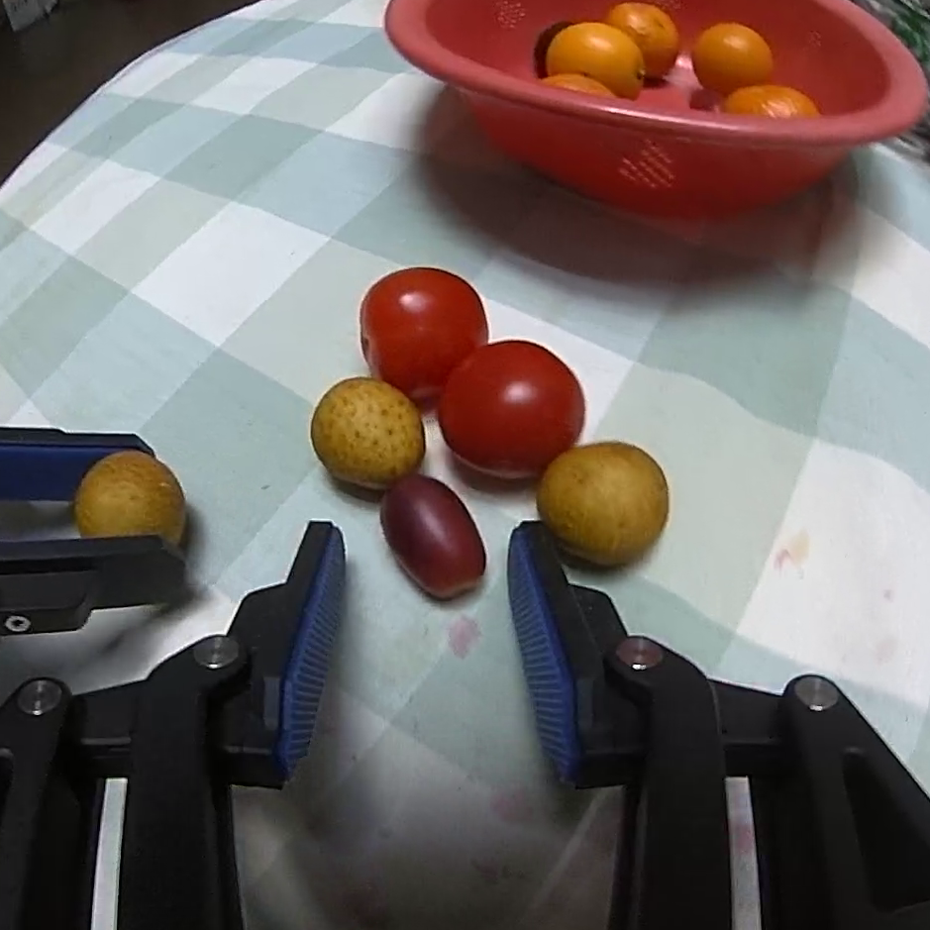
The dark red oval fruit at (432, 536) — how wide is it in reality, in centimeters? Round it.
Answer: I'd estimate 2 centimeters.
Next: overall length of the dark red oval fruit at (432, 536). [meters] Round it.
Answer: Best guess, 0.03 meters.
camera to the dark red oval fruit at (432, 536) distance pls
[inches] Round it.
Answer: 5 inches.
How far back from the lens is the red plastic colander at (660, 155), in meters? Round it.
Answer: I'd say 0.14 meters.
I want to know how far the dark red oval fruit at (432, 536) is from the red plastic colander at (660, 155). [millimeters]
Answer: About 113 millimeters apart.
